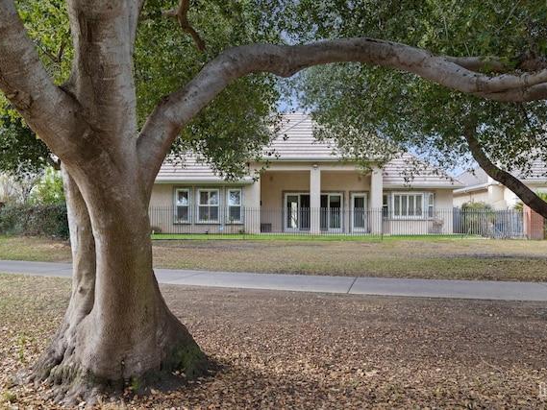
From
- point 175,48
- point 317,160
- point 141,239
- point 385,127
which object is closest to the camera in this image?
point 141,239

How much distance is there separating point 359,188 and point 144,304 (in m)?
24.1

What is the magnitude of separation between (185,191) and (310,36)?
1911 centimetres

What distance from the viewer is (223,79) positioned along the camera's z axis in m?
4.69

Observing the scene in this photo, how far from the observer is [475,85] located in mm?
5151

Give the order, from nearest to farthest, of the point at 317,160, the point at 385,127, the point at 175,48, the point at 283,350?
the point at 283,350
the point at 175,48
the point at 385,127
the point at 317,160

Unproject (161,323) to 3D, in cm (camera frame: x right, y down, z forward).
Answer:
(-107, 114, 436)

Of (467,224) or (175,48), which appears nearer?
(175,48)

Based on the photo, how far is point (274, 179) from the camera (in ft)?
91.6

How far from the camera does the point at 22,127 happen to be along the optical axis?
1289cm

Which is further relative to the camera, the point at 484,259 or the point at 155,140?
the point at 484,259

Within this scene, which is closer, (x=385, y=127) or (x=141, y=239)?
(x=141, y=239)

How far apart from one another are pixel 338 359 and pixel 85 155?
3.35m

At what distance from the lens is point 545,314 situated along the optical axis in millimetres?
7067

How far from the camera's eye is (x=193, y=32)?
684cm

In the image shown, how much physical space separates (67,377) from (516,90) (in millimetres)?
5639

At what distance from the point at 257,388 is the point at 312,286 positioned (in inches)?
212

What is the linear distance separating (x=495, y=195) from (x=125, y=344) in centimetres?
3136

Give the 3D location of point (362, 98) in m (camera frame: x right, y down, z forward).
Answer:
(2.20, -2.62, 11.22)

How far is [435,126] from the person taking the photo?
10.9 meters

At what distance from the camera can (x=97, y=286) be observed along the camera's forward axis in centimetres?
410

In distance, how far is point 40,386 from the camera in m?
4.21

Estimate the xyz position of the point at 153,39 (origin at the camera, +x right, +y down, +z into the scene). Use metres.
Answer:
(-1.94, -2.67, 7.33)
